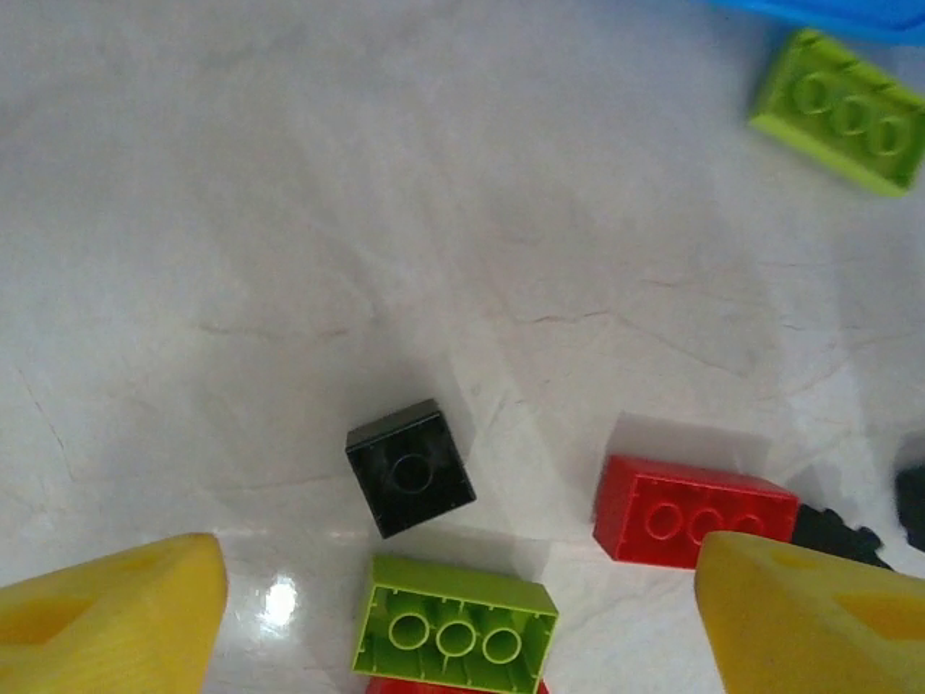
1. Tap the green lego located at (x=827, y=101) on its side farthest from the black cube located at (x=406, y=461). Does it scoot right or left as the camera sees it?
left
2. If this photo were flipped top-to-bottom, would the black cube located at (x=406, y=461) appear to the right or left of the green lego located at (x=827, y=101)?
left
